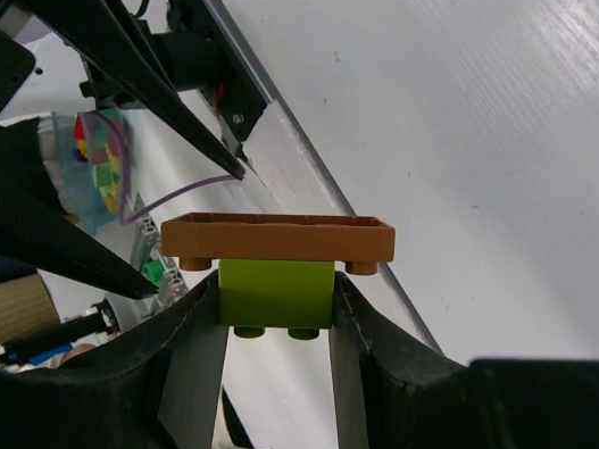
<question>Find the difference in distance from the camera, the point at (161, 152) versus the point at (414, 363).</question>
<answer>Roughly 26.2in farther from the camera.</answer>
<question>Find the difference in distance from the camera, the point at (184, 200) versus the point at (435, 226).</question>
<answer>Roughly 15.6in farther from the camera.</answer>
<question>Find the difference in distance from the camera, the point at (537, 136) versus the point at (265, 229).</question>
<answer>Roughly 5.6in farther from the camera.</answer>
<question>What distance is there between the point at (184, 200) and the point at (161, 152)?</question>
<answer>Looks like 3.5in.</answer>
